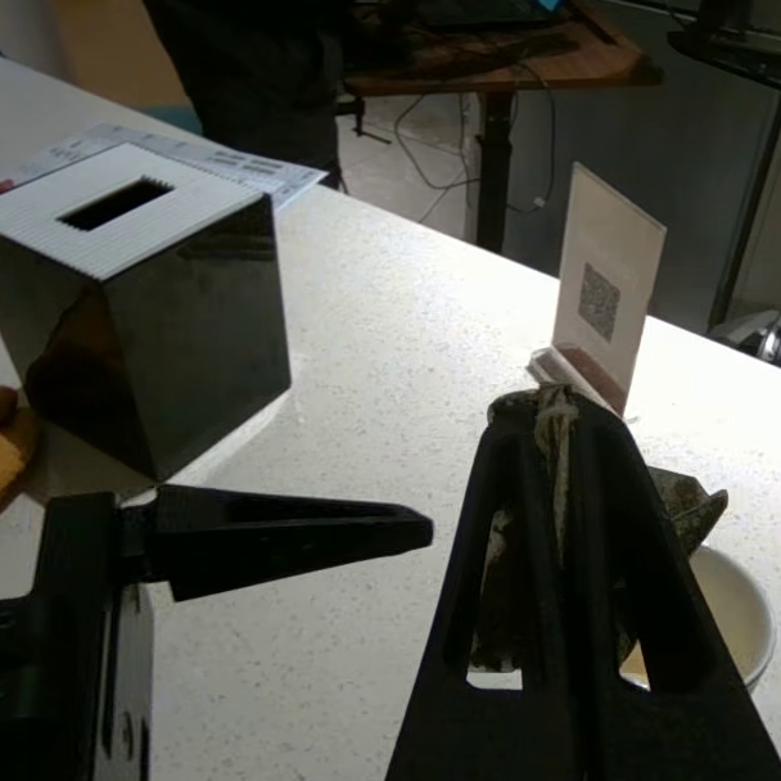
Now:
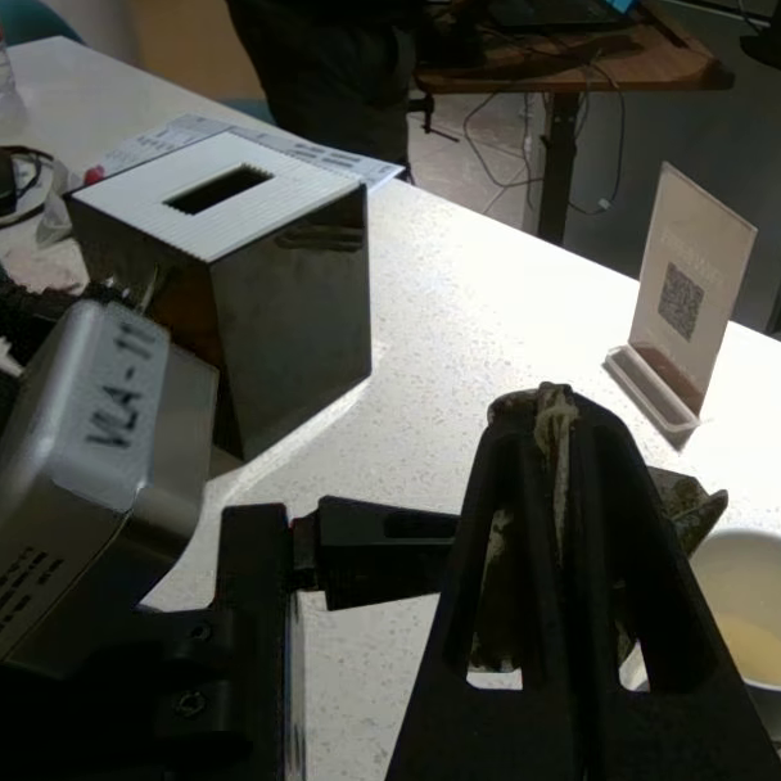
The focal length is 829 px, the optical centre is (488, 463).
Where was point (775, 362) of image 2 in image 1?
[698, 358]
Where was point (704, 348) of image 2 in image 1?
[624, 348]
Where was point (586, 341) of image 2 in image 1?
[512, 344]
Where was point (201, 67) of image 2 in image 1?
[126, 75]
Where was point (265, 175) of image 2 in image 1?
[165, 187]
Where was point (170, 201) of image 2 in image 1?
[64, 217]
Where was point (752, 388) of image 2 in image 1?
[676, 385]
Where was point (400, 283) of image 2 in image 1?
[321, 291]
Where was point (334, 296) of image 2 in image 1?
[244, 308]
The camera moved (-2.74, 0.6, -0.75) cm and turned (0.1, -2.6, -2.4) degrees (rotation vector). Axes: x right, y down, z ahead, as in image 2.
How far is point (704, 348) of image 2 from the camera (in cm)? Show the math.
In image 1: (624, 348)
Lens distortion: small
With the camera's turn undone = (624, 348) rotated by (-0.1, 2.6, 2.4) degrees = (668, 355)
Disparity in x = 668 - 704 = -36 px
Pixels from centre = 668 - 488 = 180 px
Depth = (focal length · move right - pixels from centre · move ahead) / disparity = (829 · (-2.74) - 180 · (-0.75)) / (-36) = (-2271.46 - (-135)) / (-36) = -2136.46 / (-36) = 59.3 cm
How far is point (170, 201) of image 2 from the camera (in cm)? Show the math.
In image 1: (64, 217)
Lens distortion: small
With the camera's turn undone = (64, 217) rotated by (-0.1, 2.6, 2.4) degrees = (121, 207)
Disparity in x = 121 - 170 = -49 px
Pixels from centre = 121 - 488 = -367 px
Depth = (focal length · move right - pixels from centre · move ahead) / disparity = (829 · (-2.74) - (-367) · (-0.75)) / (-49) = (-2271.46 - 275.25) / (-49) = -2546.71 / (-49) = 52.0 cm
